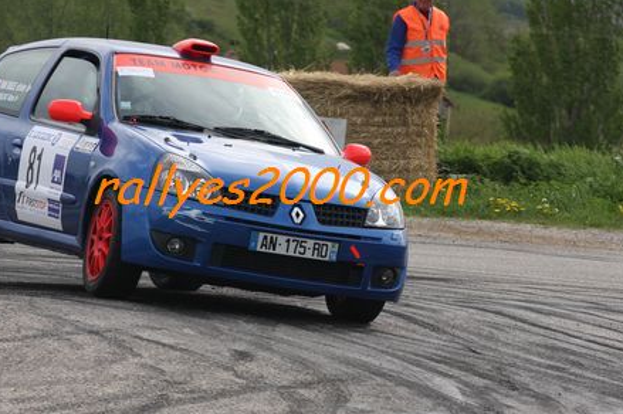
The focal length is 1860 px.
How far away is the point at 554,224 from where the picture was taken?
1990cm

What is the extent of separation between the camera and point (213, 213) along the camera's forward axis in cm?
1013

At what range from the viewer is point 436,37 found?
20.5 metres

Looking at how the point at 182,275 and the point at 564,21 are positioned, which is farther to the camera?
the point at 564,21

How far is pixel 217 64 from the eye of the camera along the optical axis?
11926mm

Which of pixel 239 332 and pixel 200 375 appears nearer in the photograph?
pixel 200 375

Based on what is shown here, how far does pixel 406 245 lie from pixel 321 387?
3104 mm

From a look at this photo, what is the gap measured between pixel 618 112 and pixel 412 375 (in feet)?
218

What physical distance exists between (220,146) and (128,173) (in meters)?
0.59

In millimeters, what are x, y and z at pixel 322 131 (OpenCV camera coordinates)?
(72, -481, 11803)

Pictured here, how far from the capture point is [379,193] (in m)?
10.8

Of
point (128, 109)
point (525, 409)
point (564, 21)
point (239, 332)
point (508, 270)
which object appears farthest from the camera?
point (564, 21)

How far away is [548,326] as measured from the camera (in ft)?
35.6

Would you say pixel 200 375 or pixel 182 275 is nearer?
pixel 200 375

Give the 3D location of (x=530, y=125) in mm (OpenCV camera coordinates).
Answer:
(8726, -3259, 74503)

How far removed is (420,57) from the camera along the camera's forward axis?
68.5ft

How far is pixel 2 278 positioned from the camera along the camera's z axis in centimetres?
1189

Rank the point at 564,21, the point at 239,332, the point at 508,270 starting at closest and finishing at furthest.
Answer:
the point at 239,332 < the point at 508,270 < the point at 564,21

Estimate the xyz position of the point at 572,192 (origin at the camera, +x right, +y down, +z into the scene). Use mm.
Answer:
(2931, -168, 20960)

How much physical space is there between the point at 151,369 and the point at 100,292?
262cm

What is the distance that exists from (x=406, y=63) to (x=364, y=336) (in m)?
11.4

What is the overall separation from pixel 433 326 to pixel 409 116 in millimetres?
10436

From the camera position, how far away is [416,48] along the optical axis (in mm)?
20737
